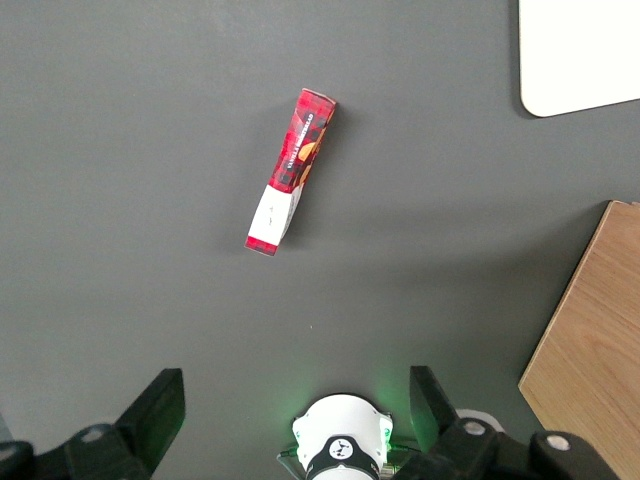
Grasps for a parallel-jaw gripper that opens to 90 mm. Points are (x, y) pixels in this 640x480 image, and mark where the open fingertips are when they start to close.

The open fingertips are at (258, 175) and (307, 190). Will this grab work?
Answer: Yes

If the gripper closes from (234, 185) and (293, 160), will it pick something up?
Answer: No

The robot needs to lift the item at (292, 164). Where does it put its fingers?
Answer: [[266, 167], [304, 183]]

